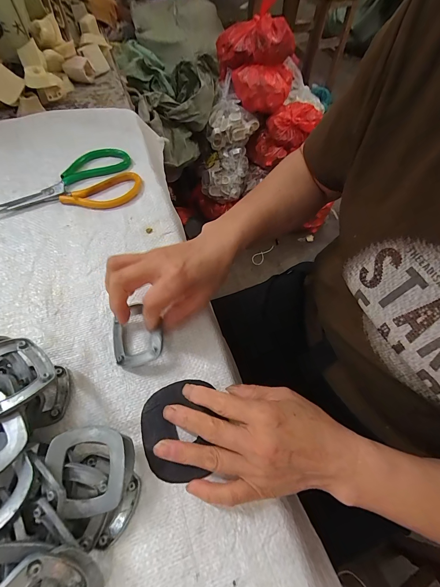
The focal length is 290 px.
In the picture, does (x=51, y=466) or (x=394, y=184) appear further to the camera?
(x=394, y=184)

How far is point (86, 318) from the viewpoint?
0.31m

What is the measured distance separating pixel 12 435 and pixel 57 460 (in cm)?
3.7

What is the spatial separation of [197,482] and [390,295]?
8.69 inches

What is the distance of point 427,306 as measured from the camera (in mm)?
223

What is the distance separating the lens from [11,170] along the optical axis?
42.0 centimetres

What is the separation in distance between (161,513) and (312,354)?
0.790 ft

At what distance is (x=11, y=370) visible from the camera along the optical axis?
24.7 centimetres

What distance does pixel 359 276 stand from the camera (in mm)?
266

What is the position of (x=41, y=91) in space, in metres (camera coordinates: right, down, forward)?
(-0.291, -0.329, 0.468)

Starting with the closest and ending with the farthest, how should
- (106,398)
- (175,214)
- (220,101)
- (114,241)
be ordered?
1. (106,398)
2. (114,241)
3. (175,214)
4. (220,101)

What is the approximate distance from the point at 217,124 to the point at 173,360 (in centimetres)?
108.4

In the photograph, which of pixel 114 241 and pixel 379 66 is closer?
pixel 379 66

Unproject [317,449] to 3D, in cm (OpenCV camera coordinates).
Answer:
(7.6, 12.2, 22.5)

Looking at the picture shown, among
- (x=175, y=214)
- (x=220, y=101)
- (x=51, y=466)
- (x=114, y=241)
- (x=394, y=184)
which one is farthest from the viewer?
(x=220, y=101)

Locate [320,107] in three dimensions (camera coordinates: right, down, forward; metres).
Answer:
(0.417, -0.768, 1.189)

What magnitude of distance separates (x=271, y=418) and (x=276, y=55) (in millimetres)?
1269

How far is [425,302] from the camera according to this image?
0.22m

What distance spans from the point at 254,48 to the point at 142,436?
4.133 ft

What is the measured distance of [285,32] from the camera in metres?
1.02

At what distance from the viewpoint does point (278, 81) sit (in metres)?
1.04

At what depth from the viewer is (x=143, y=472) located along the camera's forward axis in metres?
0.25

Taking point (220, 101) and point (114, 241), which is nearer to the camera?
point (114, 241)
